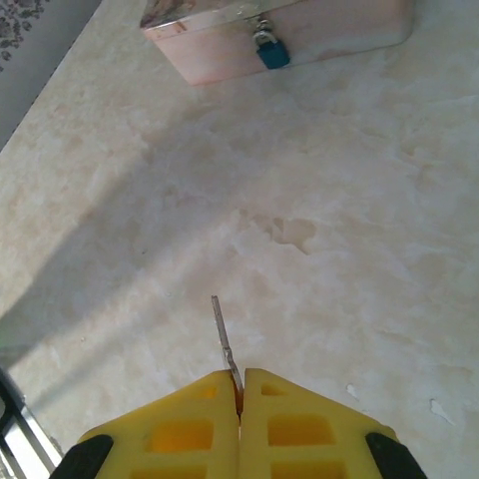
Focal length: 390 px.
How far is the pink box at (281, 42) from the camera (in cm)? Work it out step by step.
Physical span ≈ 23.3 cm
Opposite edges: (154, 42), (399, 42)
Span in the image = 399 − 154 = 245 px
Distance = focal length × physical span ÷ span in the image = 390 × 23.3 ÷ 245 = 37.1 cm
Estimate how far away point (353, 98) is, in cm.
34.4
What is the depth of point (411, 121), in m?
0.31
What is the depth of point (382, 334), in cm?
26.7
